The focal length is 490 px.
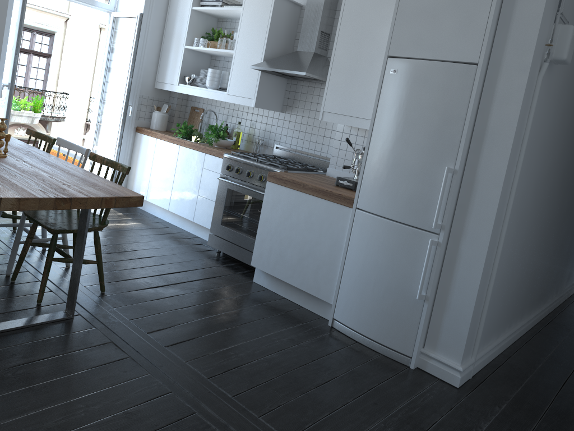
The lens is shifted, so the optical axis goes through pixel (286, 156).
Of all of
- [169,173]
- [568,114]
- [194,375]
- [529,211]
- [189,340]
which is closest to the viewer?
[194,375]

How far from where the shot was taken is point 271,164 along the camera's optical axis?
4274mm

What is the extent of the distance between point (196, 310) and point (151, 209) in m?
2.37

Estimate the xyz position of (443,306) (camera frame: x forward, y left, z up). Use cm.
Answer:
(289, -92, -87)

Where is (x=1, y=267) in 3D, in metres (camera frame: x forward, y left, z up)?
(3.21, 1.85, -0.72)

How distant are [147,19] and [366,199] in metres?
3.37

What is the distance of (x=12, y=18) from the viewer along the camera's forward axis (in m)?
18.0

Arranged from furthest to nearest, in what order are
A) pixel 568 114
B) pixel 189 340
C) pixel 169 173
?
pixel 169 173, pixel 568 114, pixel 189 340

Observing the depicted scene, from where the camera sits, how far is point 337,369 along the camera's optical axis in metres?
2.73

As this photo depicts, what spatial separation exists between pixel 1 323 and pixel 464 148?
2630 millimetres

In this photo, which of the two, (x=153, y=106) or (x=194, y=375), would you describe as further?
(x=153, y=106)

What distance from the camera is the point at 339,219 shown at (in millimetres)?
3301

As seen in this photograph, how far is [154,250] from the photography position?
13.6 ft

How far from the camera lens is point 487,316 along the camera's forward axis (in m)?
3.03

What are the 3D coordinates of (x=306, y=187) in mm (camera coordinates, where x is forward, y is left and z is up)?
(3482, -140, -219)

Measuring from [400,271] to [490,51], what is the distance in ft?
4.54

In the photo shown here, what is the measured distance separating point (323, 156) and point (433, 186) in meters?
1.65

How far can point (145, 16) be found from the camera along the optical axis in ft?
17.1

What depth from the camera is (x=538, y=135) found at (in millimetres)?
3068

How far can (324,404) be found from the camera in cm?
237

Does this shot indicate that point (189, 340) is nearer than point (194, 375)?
No

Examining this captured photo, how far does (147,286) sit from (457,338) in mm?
2005

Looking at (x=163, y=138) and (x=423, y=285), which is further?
(x=163, y=138)
